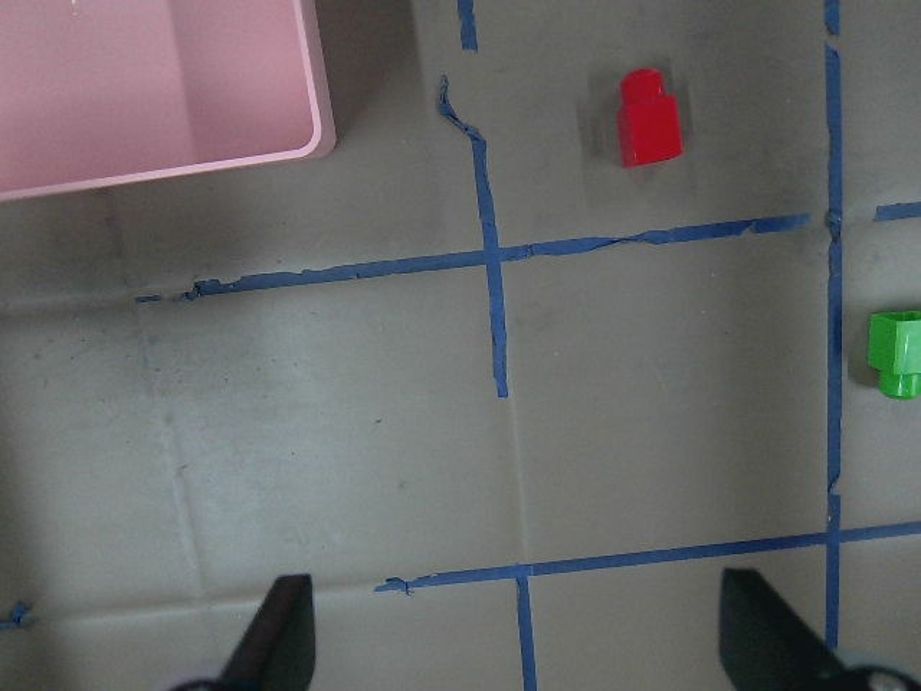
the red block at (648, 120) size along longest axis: 6.0 cm.
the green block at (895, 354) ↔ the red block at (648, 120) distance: 23.1 cm.
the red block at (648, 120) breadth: 3.7 cm.
